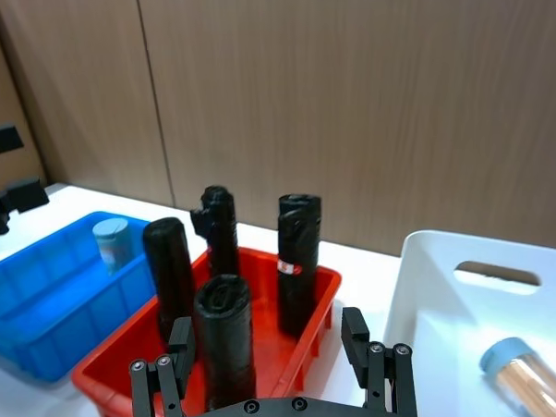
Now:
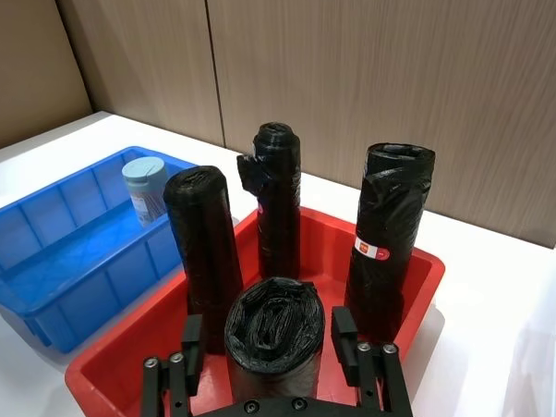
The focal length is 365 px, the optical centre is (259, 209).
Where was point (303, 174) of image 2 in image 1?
[238, 223]
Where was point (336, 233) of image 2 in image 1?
[265, 262]
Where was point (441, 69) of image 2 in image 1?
[330, 142]
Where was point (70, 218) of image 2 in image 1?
[46, 274]
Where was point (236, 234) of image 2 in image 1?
[193, 268]
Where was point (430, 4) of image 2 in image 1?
[316, 100]
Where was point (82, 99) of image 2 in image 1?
[38, 173]
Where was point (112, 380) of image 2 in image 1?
[103, 384]
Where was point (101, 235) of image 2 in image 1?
[72, 287]
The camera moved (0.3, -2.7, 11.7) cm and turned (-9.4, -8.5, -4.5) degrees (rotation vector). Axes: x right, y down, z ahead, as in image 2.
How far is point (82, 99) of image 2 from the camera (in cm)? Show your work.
In image 1: (38, 173)
Lens distortion: small
With the camera's turn undone = (38, 173) rotated by (9.4, 8.5, 4.5) degrees = (106, 101)
Shift in x = 106 - 82 = 24 px
Pixels from centre = 106 - 259 = -153 px
Depth = (focal length · move right - pixels from centre · move ahead) / shift = (365 · 0.3 - (-153) · 11.7) / 24 = (109.5 - (-1790.1)) / 24 = 1899.6 / 24 = 79.1 cm
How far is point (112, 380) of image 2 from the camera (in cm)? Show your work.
In image 1: (103, 384)
Lens distortion: small
With the camera's turn undone = (103, 384) rotated by (9.4, 8.5, 4.5) degrees = (161, 299)
Shift in y = 299 - 380 = -81 px
Pixels from centre = 299 - 209 = 90 px
Depth = (focal length · move down - pixels from centre · move ahead) / shift = (365 · (-2.7) - 90 · 11.7) / (-81) = (-985.5 - 1053) / (-81) = -2038.5 / (-81) = 25.2 cm
